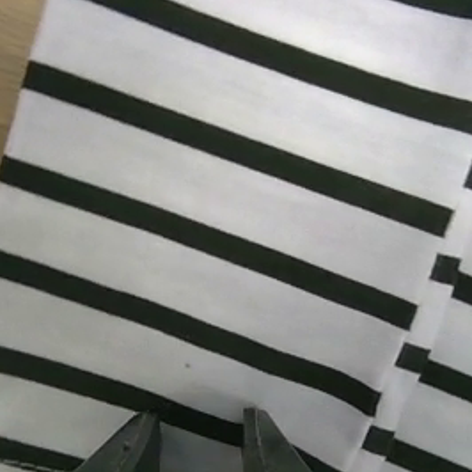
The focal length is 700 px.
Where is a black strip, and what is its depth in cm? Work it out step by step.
Location: (48, 80)
Edges: (27, 74), (446, 223)
Size in pixels = sqrt((446 - 27)^2 + (223 - 74)^2) = 445 px
True size: about 9.0 cm
Distance = focal length * true size / size in pixels = 700 * 9.0 / 445 = 14.2 cm
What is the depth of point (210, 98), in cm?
14.0
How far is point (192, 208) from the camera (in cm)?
14.5
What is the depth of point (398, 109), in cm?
13.8
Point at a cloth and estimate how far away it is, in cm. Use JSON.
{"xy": [419, 183], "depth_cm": 14.0}
